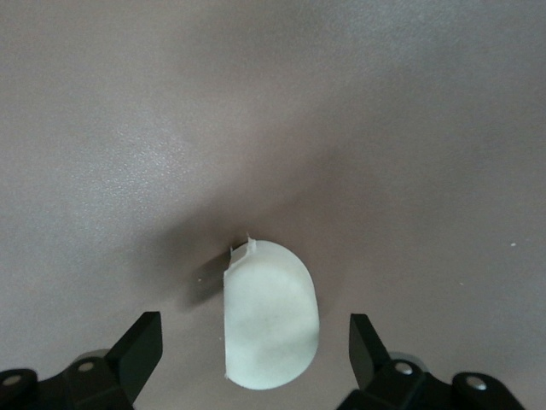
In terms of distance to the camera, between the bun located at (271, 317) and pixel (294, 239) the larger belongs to pixel (294, 239).
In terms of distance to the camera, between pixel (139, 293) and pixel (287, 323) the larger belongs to pixel (139, 293).
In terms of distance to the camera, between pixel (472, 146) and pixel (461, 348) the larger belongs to pixel (461, 348).
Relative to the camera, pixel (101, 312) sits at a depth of 16.3 centimeters.
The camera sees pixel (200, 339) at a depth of 17.1 centimeters.
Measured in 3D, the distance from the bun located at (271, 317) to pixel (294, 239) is 4.0 centimeters.
